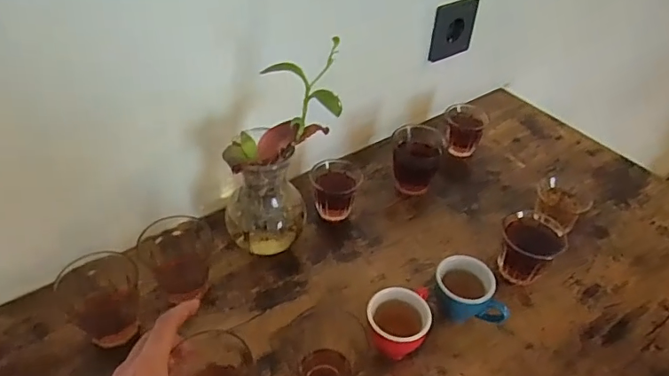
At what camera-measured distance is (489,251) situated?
65.7 centimetres

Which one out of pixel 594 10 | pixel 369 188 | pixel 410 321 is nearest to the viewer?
pixel 410 321

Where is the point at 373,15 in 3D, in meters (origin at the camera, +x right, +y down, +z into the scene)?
(0.052, -0.231, 0.686)

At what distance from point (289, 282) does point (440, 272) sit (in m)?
0.18

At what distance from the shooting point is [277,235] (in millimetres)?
619

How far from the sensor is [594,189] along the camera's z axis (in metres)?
0.75

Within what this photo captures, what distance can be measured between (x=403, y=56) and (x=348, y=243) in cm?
28.6

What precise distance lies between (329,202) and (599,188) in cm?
39.9

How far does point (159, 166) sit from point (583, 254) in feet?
1.81

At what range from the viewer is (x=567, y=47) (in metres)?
1.92

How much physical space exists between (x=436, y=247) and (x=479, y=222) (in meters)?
0.08

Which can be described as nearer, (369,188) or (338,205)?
(338,205)

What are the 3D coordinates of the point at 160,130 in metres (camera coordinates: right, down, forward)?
(-0.202, -0.066, 0.596)

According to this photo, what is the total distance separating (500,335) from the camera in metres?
0.57

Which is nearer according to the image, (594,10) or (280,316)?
(280,316)

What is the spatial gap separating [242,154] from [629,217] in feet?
1.79

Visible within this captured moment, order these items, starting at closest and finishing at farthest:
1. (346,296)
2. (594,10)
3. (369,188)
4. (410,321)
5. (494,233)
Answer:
(410,321), (346,296), (494,233), (369,188), (594,10)

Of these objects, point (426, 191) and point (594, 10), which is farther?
point (594, 10)

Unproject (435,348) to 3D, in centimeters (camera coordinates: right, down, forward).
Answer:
(11.0, 17.7, 56.3)

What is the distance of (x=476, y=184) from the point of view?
0.75 meters

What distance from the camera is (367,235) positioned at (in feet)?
2.22

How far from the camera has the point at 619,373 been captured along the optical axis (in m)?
0.54

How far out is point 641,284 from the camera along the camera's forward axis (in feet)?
2.07
